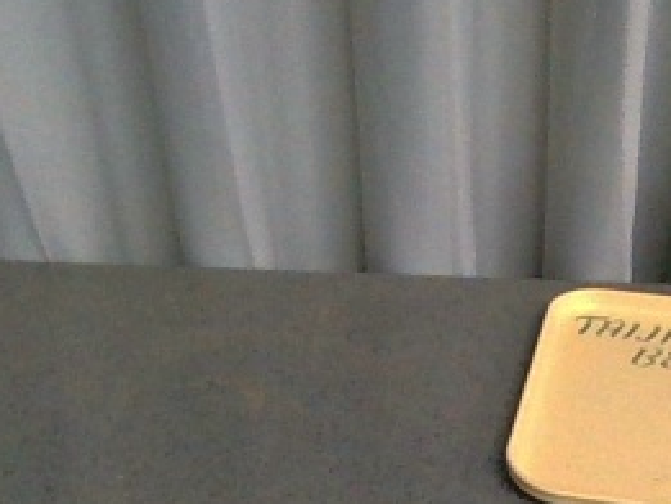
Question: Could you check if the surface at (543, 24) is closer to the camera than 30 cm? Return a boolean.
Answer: False

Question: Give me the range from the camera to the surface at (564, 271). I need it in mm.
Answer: Roughly 735 mm

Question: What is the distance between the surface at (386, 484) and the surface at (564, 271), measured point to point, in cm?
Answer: Roughly 28 cm

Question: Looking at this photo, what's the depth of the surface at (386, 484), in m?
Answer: Roughly 0.52 m

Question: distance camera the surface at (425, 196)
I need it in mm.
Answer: Roughly 716 mm

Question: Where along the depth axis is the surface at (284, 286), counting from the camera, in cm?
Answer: Roughly 75 cm

